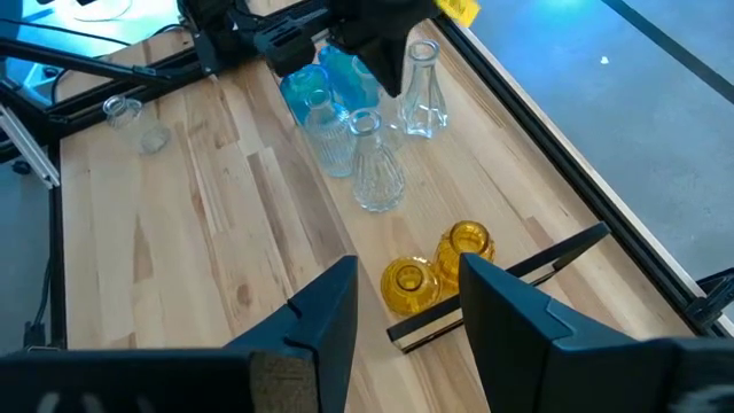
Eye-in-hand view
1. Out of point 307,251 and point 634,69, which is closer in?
Point 307,251 is the nearer one.
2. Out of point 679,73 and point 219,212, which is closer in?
Point 219,212 is the nearer one.
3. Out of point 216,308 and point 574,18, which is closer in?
Point 216,308 is the nearer one.
